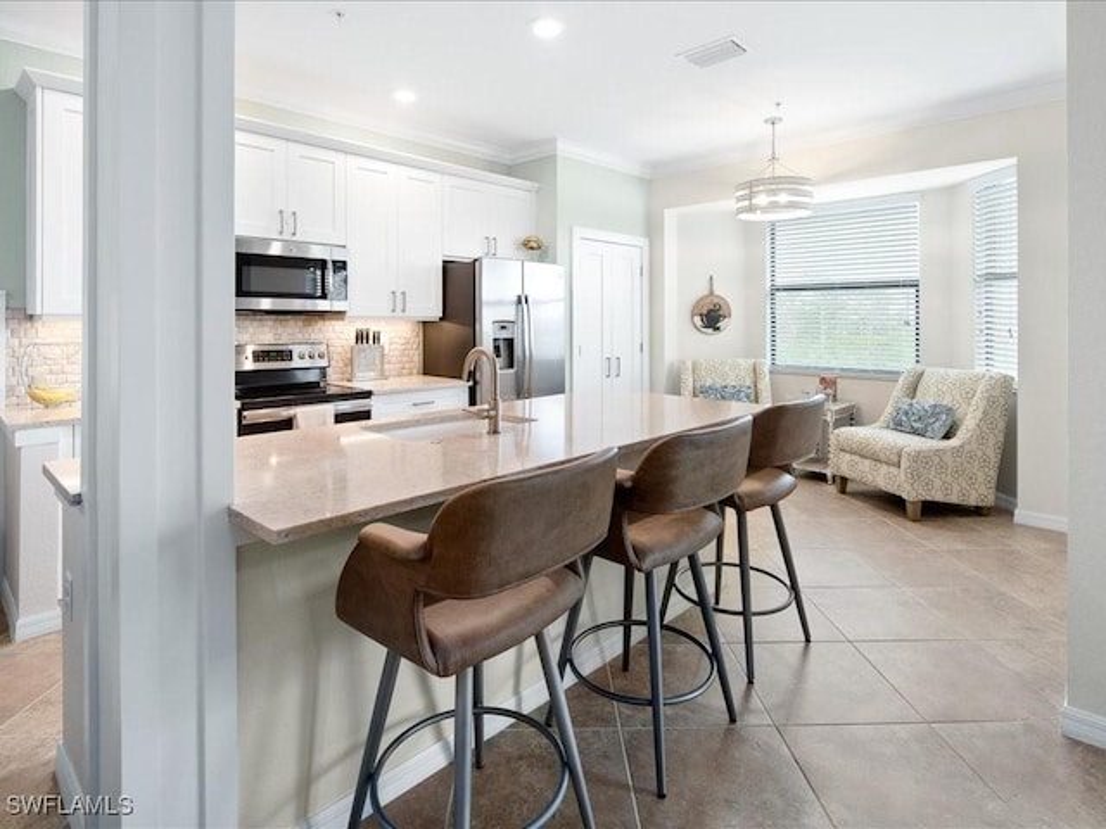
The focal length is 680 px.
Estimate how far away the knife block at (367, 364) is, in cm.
482.6
